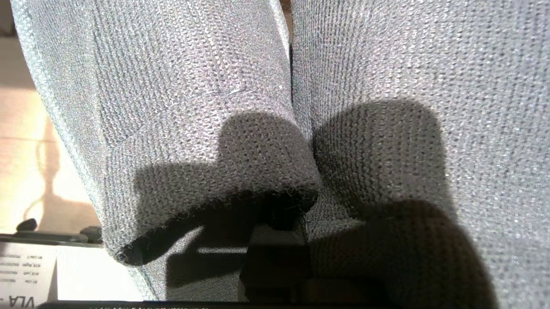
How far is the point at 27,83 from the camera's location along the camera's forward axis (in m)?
0.64

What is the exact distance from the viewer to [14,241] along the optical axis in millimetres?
350

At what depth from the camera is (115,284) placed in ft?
1.14

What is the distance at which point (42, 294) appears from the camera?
13.53 inches

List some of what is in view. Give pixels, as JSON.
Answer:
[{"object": "slippers", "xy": [180, 107]}]

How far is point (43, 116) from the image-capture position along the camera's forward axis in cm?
62.7
